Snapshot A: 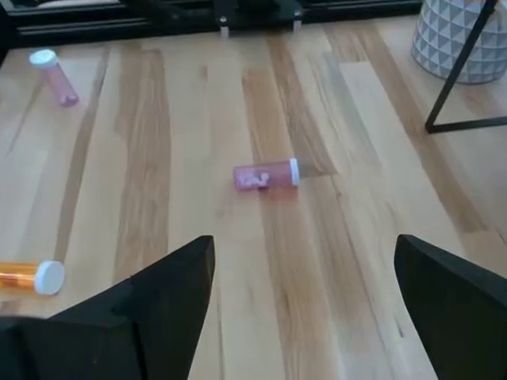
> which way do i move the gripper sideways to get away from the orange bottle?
right
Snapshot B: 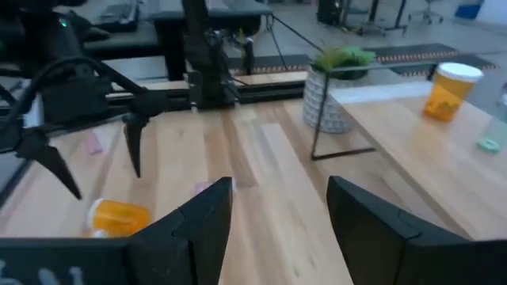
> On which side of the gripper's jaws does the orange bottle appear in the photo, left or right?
right
